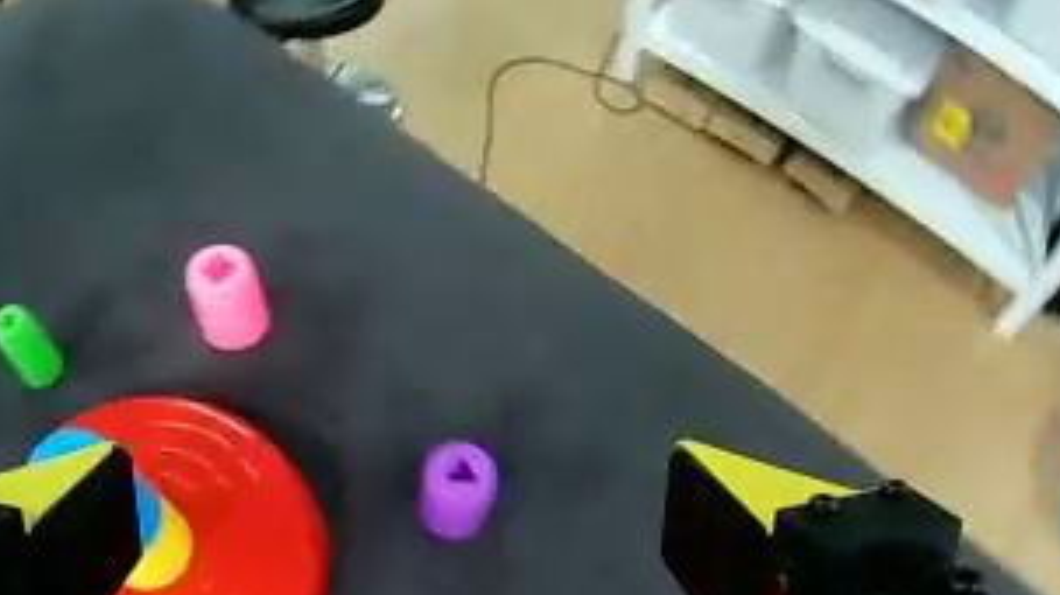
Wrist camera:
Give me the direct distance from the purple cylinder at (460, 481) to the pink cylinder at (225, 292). About 157 mm
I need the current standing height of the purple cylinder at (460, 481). About 51 mm
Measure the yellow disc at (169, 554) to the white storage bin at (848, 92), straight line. About 1435 mm
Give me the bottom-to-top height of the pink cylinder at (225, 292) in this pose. About 55 mm
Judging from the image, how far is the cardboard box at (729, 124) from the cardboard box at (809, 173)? About 215 mm
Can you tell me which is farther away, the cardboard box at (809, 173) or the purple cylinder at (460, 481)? The cardboard box
